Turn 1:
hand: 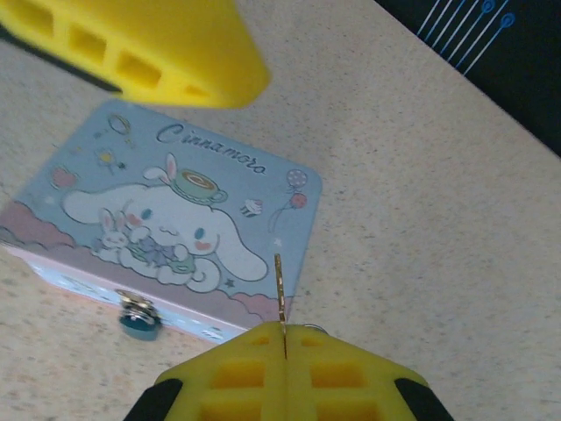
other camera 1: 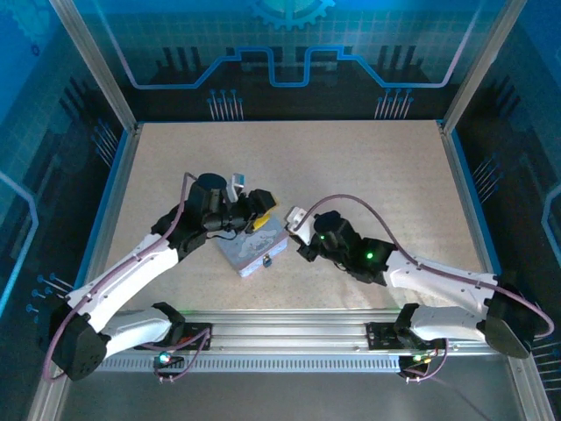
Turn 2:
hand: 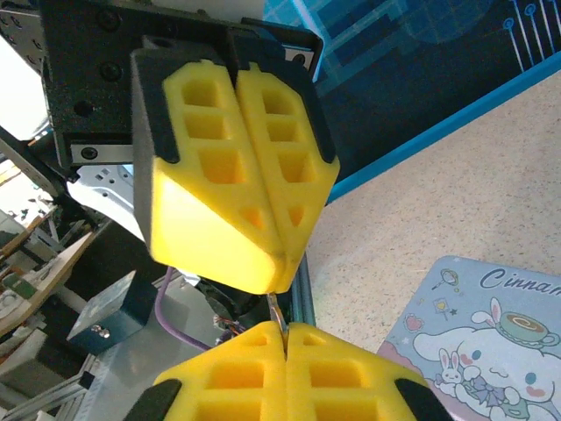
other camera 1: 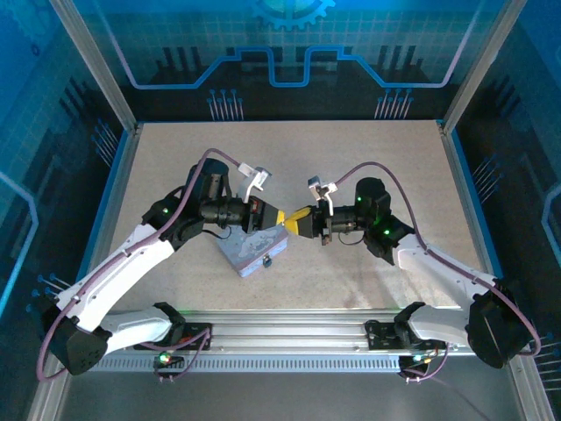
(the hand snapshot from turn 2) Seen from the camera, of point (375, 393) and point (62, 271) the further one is point (62, 271).
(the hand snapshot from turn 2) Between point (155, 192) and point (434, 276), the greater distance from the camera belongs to point (434, 276).
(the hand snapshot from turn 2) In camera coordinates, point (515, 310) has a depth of 256 millimetres.
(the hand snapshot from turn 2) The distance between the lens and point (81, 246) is 2069 millimetres.
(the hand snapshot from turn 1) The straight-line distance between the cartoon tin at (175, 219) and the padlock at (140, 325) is 73 millimetres.
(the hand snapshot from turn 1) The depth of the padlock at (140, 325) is 221 millimetres.
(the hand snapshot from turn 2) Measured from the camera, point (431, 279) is 321 millimetres away.
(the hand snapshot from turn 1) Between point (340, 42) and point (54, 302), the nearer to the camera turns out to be point (54, 302).
